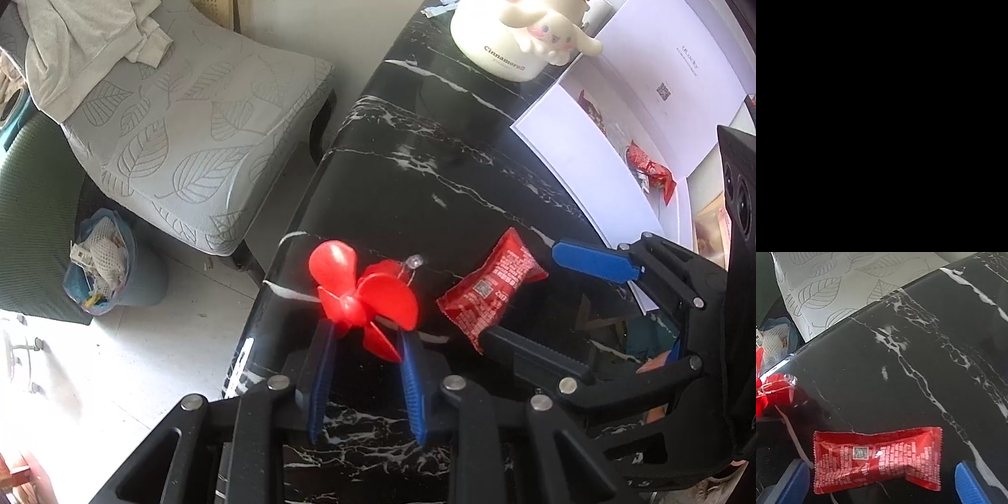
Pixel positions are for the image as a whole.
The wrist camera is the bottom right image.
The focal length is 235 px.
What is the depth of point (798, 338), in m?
0.787
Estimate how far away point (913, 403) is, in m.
0.141
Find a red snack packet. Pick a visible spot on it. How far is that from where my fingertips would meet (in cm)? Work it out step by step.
Where the fingertips would meet: at (883, 463), depth ≈ 12.9 cm
Red snack packet: at (878, 460), depth ≈ 12.2 cm
Ahead = object depth - fingertip depth = 12.2 - 12.9 = -0.7 cm
Right of the fingertips ≈ -0.3 cm
Down from the fingertips ≈ -0.4 cm
Total distance = √(ahead² + right² + down²) = √((-0.7)² + (-0.3)² + (-0.4)²) = 0.9 cm
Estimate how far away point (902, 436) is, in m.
0.129
